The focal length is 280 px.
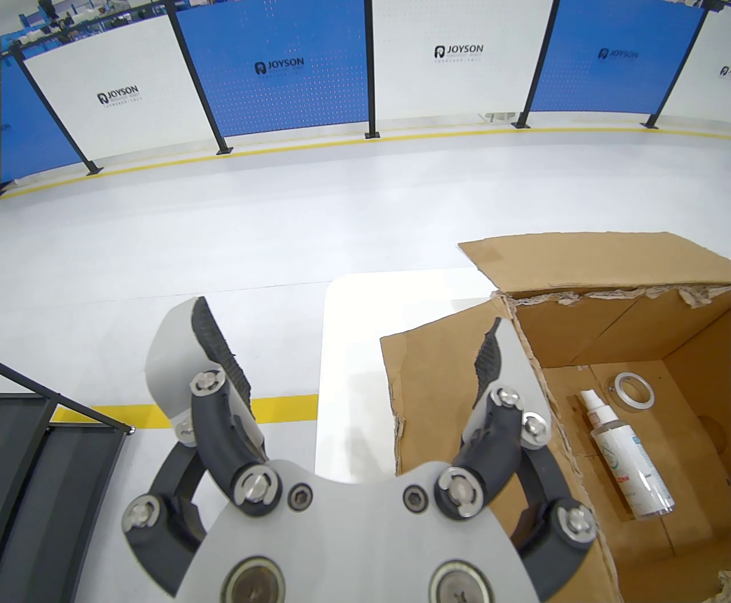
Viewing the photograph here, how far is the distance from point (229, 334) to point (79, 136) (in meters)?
2.83

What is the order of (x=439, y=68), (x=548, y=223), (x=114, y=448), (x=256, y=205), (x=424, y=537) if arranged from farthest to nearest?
(x=439, y=68) > (x=256, y=205) > (x=548, y=223) > (x=114, y=448) > (x=424, y=537)

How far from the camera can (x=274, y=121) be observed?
2.42 meters

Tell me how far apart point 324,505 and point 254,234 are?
1803 millimetres

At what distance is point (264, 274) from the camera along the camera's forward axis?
1.46m

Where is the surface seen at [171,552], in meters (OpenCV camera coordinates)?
(-0.048, 0.064, 0.066)

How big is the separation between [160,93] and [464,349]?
3179 mm

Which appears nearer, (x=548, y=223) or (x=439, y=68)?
(x=548, y=223)

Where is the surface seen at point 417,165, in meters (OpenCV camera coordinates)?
(0.504, -1.142, 2.155)

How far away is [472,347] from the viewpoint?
0.23 m

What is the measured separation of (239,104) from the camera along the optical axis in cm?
228.8

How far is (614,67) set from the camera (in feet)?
7.06

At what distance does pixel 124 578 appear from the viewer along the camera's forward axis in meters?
0.71

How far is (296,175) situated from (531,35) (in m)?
2.24

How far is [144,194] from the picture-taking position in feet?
6.91

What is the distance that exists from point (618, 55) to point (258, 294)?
142.97 inches

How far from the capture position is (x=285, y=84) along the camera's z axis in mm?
2214

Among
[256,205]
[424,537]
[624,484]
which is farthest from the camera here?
[256,205]

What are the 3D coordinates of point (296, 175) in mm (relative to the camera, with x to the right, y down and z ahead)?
(-465, -1060, 2150)

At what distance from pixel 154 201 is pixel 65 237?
65.4 centimetres

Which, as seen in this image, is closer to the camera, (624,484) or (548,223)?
(624,484)

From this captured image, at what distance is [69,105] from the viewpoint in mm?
2099
